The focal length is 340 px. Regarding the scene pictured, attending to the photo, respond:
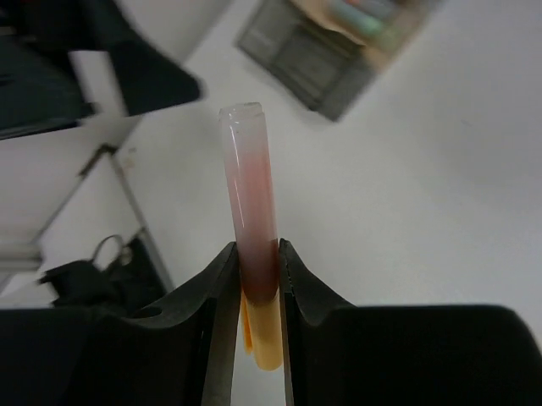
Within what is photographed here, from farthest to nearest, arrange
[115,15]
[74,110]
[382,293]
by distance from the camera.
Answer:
[382,293]
[115,15]
[74,110]

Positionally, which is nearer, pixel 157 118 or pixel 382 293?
pixel 382 293

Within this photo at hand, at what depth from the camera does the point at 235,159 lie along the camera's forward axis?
0.12 metres

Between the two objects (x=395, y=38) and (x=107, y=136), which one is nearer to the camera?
(x=395, y=38)

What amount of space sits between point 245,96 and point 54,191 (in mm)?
462

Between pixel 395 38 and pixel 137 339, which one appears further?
pixel 395 38

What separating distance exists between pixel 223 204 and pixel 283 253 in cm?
36.3

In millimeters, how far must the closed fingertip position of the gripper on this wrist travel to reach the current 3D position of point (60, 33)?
205

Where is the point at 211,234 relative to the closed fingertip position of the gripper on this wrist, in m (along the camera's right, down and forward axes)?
(-0.083, 0.023, 0.333)

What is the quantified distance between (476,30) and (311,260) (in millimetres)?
302

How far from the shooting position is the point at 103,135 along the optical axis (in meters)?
0.63

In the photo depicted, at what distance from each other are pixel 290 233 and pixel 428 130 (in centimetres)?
19.4

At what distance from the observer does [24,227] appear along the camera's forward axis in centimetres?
69.8

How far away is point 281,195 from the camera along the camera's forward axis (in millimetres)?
431

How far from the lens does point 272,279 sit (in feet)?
0.46

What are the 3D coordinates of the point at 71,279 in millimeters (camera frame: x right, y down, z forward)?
(-248, 92, 409)

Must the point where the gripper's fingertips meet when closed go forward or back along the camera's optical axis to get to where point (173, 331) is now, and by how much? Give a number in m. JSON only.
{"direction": "back", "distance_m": 0.100}

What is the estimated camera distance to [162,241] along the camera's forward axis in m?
0.53

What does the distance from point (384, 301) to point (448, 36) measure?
29.1 cm

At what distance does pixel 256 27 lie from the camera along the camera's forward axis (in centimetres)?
42.2

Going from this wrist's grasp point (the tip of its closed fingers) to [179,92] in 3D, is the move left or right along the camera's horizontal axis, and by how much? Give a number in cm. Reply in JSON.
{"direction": "left", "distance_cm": 6.0}

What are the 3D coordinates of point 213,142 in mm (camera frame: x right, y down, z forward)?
(-89, -95, 505)

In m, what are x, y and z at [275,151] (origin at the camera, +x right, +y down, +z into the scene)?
(0.004, -0.071, 0.446)

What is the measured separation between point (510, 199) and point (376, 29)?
229 mm

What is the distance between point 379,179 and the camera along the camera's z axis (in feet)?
1.22

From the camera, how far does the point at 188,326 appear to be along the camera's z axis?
60 millimetres

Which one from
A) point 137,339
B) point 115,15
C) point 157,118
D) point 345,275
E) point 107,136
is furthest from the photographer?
point 107,136
